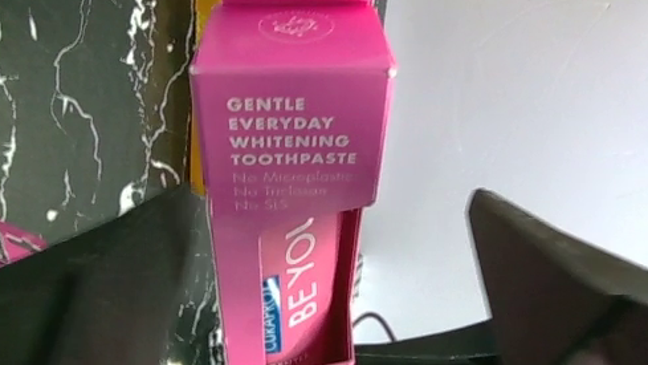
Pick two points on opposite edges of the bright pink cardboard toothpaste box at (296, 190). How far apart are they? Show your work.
Actual span ~ 3.7 cm
Opposite edges: (207, 187), (375, 194)
Span in the image = sqrt((375 - 207)**2 + (194 - 187)**2) = 168 px
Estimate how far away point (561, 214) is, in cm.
83.2
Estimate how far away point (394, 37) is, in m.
0.877
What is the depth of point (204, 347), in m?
0.442
